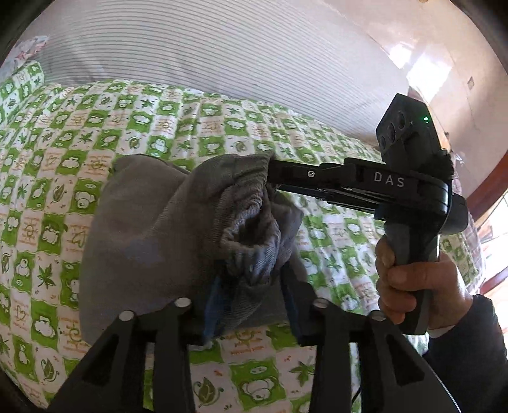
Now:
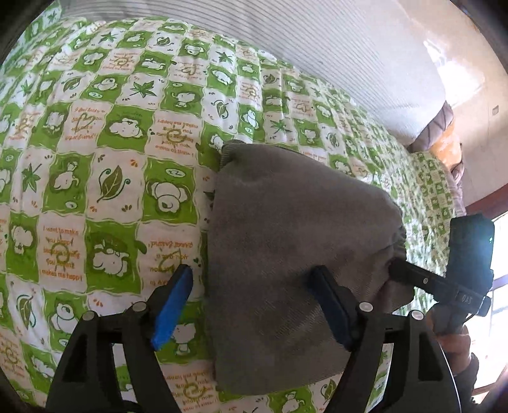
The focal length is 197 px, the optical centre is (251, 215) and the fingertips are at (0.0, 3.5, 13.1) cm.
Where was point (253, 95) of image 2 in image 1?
[165, 127]
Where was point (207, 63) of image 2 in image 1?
[131, 111]
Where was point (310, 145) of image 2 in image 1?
[209, 155]
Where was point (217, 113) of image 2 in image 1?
[128, 146]
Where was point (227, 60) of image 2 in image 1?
[149, 105]
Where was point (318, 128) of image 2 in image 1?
[224, 140]
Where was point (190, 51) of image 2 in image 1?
[121, 104]
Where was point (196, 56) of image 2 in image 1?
[124, 107]
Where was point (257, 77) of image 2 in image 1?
[175, 112]
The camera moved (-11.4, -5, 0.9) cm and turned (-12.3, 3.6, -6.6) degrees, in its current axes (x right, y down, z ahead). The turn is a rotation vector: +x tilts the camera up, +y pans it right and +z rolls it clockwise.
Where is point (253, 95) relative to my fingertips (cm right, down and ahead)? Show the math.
Match in image 1: (165, 127)
Lens distortion: too large to triangulate
Estimated depth ≈ 18.2 cm
Right of the camera ≈ 0.2 cm
Down from the camera ≈ -12.8 cm
From the fingertips = (right, down, depth) - fingertips = (0.2, -12.8, 18.2) - (0.0, 3.5, 13.1) = (0.2, -16.3, 5.1) cm
Between the fingers? no
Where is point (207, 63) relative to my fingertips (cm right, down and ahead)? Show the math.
Match in image 1: (131, 111)
Lens distortion: too large to triangulate
Estimated depth ≈ 15.2 cm
Right of the camera ≈ -4.5 cm
Down from the camera ≈ -15.4 cm
From the fingertips = (right, down, depth) - fingertips = (-4.5, -15.4, 15.2) - (0.0, 3.5, 13.1) = (-4.5, -18.9, 2.1) cm
Between the fingers? no
